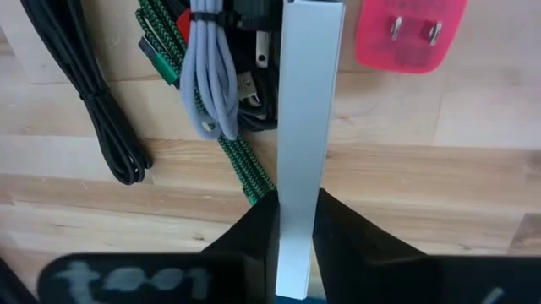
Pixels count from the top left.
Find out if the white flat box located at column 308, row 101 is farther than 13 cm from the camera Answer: No.
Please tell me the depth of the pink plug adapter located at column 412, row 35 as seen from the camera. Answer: Approximately 10.0 cm.
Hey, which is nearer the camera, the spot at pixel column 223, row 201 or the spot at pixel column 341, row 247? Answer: The spot at pixel column 341, row 247.
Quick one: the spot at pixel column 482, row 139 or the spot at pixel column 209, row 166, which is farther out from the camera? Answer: The spot at pixel column 209, row 166.
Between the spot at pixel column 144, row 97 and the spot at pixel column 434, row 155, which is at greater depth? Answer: The spot at pixel column 144, row 97.
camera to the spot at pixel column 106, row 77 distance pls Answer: Approximately 18.9 cm.
